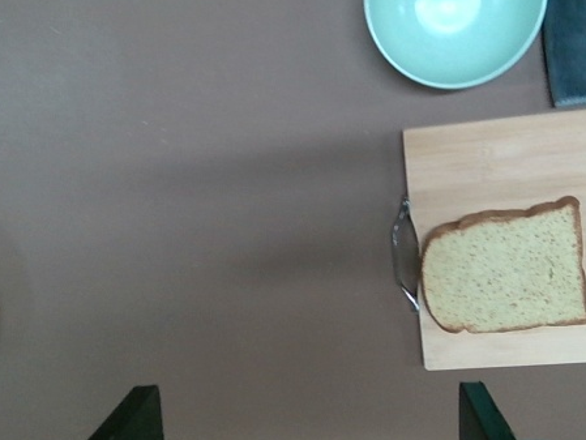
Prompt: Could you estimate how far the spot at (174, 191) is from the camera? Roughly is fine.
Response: 50 cm

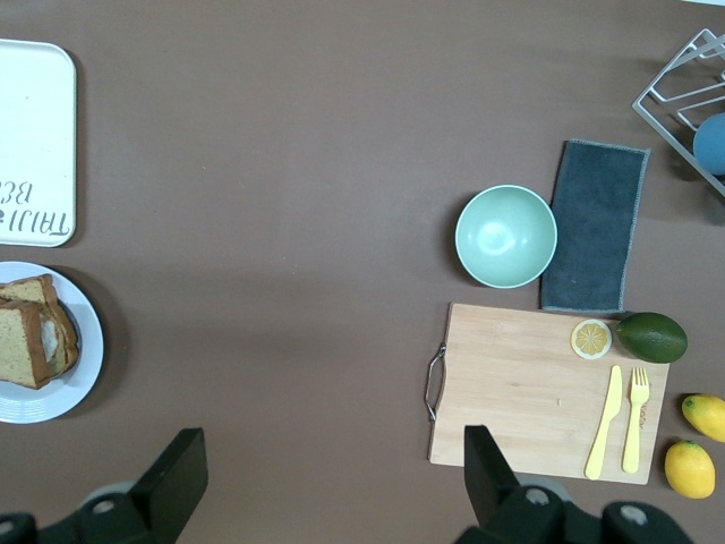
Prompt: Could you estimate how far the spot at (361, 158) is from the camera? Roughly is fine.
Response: 60 cm

